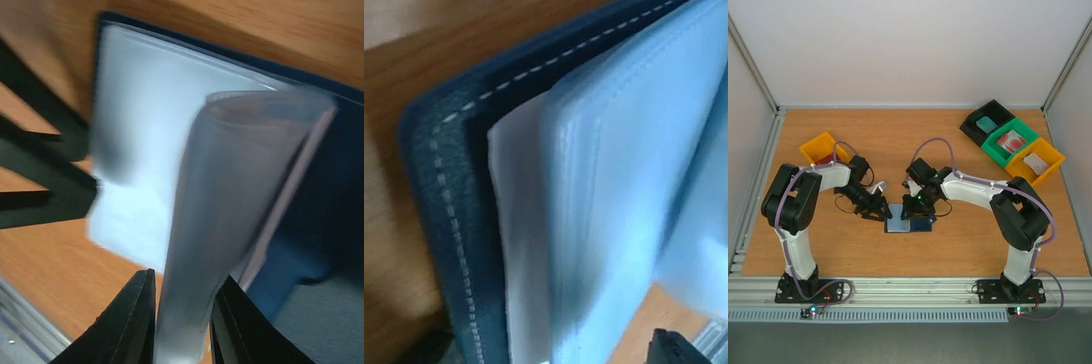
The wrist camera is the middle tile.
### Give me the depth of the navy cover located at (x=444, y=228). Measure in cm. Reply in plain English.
In camera coordinates, the navy cover located at (x=444, y=228) has a depth of 7.2 cm.

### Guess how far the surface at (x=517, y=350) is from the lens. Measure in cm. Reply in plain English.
The camera sees the surface at (x=517, y=350) at a depth of 10.7 cm.

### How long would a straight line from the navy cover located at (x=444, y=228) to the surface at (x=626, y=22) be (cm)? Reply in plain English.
The real-world distance between the navy cover located at (x=444, y=228) and the surface at (x=626, y=22) is approximately 4.3 cm.

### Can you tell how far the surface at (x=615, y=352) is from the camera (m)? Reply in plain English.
The surface at (x=615, y=352) sits 0.192 m from the camera.

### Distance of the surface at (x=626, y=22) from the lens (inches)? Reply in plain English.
The depth of the surface at (x=626, y=22) is 3.0 in.

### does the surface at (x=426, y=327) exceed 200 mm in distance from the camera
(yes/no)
no

